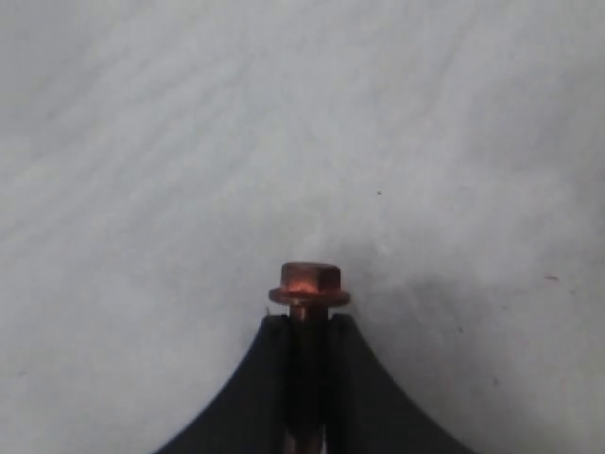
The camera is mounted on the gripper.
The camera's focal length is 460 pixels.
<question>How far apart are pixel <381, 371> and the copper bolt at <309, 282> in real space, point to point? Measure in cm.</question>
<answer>2.6cm</answer>
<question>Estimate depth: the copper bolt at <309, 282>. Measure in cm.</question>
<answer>10.6cm</answer>
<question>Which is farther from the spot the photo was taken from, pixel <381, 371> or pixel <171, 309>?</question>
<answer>Pixel <171, 309></answer>
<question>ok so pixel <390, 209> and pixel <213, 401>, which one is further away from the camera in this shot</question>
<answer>Pixel <390, 209></answer>
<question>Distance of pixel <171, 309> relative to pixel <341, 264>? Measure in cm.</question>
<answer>5.2cm</answer>
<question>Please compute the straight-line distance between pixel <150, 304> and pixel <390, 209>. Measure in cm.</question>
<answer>7.5cm</answer>
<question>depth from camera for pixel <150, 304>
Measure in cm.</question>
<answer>13.7cm</answer>
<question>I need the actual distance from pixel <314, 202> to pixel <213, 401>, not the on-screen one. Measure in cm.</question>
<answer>6.3cm</answer>
